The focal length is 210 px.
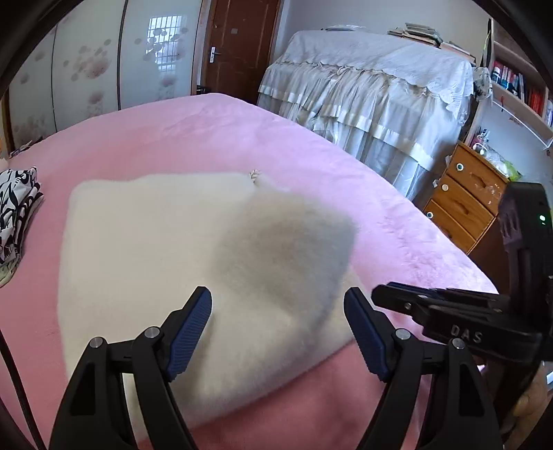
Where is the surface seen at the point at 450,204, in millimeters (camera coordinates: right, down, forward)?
(805, -104, 739)

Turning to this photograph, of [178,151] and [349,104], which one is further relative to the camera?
[349,104]

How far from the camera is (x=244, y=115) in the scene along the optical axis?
734mm

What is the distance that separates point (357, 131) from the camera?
99.7cm

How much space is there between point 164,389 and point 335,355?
0.171 m

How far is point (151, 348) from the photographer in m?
0.061

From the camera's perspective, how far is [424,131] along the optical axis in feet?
2.349

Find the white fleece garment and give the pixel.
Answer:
(155, 225)

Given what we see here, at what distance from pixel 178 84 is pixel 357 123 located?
157.1 centimetres

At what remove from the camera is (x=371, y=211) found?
366 mm

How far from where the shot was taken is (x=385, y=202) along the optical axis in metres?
0.402

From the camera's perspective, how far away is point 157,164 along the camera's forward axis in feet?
1.306

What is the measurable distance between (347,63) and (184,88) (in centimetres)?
140.2

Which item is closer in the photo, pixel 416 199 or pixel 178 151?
pixel 178 151

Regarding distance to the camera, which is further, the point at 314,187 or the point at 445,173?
the point at 445,173

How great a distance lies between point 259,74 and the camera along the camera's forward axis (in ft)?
7.510

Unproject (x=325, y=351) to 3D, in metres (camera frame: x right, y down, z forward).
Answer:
(0.044, 0.112, 0.164)

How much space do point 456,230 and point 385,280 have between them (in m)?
0.835
